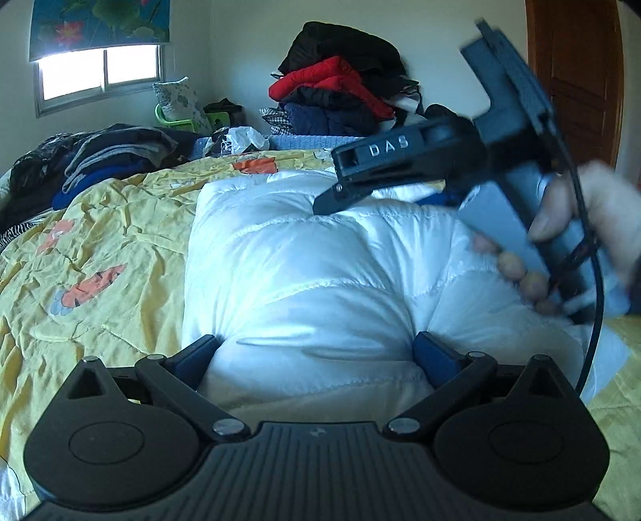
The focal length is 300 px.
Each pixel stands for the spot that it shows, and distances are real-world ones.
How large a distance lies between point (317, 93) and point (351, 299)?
1.519m

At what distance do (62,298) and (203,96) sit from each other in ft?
8.893

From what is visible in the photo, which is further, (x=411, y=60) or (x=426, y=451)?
(x=411, y=60)

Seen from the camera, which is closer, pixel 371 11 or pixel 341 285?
pixel 341 285

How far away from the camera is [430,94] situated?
5.666ft

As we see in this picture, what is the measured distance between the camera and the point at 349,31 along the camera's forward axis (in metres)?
1.385

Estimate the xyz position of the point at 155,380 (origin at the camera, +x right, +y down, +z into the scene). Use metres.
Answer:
(-0.048, 0.034, 0.075)

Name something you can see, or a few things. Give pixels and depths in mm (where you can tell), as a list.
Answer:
- window [100,68]
- yellow flowered bedspread [100,249]: 302 mm
- wooden door [577,80]
- plastic bag [236,140]: 733 mm
- green basket [182,125]
- white quilted puffer garment [305,257]

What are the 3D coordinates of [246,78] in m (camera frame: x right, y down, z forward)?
(-0.605, -1.616, 2.167)

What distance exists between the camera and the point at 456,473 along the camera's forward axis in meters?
0.042

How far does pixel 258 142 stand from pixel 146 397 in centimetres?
77.4

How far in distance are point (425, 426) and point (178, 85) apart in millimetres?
2316

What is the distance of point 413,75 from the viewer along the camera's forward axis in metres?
1.695

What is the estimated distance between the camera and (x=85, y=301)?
0.220 meters

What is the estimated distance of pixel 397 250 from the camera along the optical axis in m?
0.147

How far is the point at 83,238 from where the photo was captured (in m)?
0.315

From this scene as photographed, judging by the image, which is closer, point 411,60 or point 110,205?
point 110,205

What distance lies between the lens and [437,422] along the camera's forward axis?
0.061m
